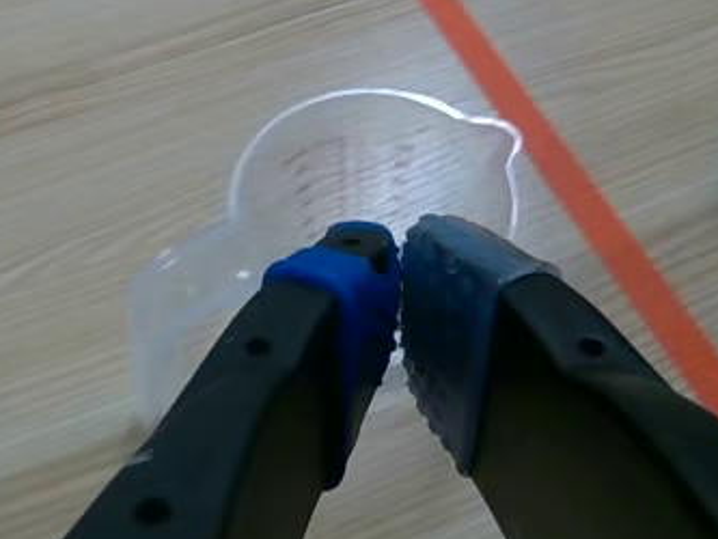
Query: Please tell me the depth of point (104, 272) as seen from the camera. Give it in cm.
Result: Approx. 35.6 cm
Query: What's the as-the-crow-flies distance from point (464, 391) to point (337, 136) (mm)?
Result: Approx. 225 mm
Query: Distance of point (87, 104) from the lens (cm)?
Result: Approx. 40.2 cm
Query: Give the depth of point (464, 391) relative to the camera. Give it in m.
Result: Approx. 0.094 m
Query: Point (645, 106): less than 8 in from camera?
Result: No
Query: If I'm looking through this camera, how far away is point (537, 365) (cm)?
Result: Approx. 8.0 cm
